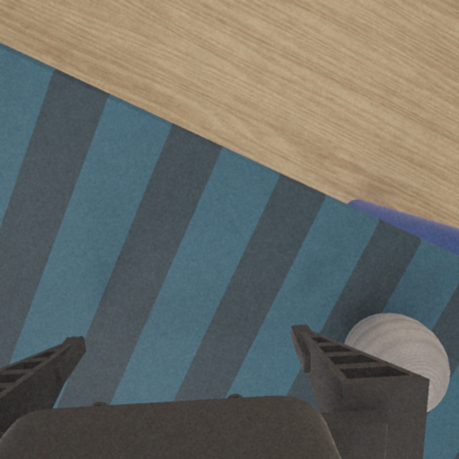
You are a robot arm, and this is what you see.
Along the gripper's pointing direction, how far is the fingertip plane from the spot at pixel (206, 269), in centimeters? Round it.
2 cm
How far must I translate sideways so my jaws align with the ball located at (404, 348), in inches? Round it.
right by 3 in
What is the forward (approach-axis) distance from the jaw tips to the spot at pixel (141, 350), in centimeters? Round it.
2 cm
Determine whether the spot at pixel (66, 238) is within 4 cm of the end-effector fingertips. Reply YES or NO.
NO
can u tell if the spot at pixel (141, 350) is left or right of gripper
left
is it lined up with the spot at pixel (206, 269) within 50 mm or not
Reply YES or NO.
YES
